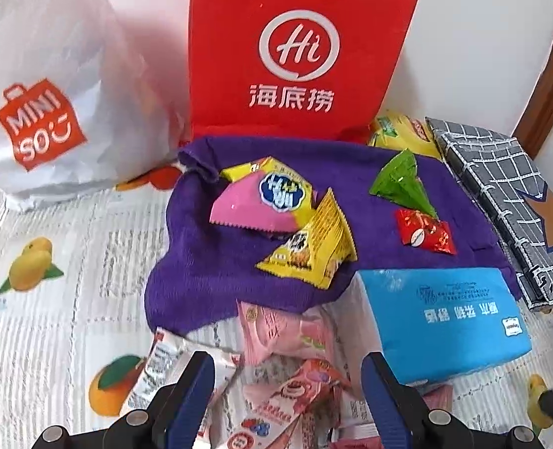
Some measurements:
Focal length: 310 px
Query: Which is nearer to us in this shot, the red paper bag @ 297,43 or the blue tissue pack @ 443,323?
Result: The blue tissue pack.
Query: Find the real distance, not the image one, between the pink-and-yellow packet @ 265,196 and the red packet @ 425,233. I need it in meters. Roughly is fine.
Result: About 0.18 meters.
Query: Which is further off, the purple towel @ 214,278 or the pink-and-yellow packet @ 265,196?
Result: The pink-and-yellow packet.
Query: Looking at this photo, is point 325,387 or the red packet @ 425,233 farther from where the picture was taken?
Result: The red packet @ 425,233.
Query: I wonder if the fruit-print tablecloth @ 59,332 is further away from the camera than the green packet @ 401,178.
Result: No.
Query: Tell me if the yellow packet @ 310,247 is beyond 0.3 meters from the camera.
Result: No.
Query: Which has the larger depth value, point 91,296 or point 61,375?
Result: Point 91,296.
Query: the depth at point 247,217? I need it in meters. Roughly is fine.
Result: About 0.24 meters.
